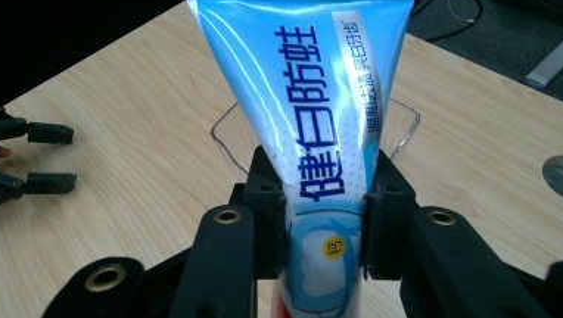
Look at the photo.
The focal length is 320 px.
For this image, determine the depth of point (x=526, y=162).

About 0.29 m

how far is point (x=332, y=16) from point (x=414, y=171) in real life

About 0.25 m

How far from the camera would you say point (x=149, y=206) is?

About 0.32 m

